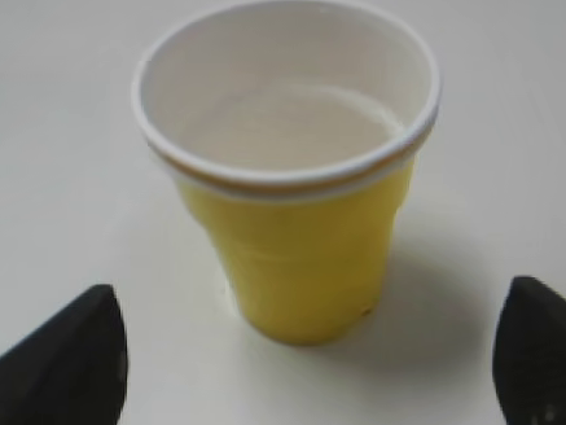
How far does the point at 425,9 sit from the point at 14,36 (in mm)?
202

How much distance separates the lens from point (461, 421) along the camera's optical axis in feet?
0.556

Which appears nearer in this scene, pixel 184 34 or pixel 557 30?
pixel 184 34

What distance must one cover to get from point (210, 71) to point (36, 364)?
9.8 cm

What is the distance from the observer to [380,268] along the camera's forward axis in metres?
0.181

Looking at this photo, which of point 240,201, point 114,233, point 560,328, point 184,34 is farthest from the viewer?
point 114,233

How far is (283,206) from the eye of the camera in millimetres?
129

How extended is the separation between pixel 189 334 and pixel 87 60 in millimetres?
165

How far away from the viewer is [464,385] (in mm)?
176

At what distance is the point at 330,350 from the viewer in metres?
0.189

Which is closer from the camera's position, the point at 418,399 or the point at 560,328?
the point at 560,328

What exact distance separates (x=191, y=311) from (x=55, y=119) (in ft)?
0.400

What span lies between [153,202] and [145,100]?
0.315 ft

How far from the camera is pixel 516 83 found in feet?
0.861

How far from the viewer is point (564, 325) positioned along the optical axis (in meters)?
0.098

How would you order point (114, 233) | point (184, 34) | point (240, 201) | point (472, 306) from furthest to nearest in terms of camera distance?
point (114, 233) → point (472, 306) → point (184, 34) → point (240, 201)

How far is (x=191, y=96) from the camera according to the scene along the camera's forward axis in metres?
0.164

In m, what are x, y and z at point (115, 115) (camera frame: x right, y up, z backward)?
(-0.070, 0.041, -0.274)

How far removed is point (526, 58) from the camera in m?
0.273

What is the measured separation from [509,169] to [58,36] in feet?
0.735

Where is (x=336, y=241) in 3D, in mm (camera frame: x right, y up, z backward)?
(12, -7, -144)

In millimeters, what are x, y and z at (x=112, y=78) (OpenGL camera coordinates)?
(-77, 61, -293)
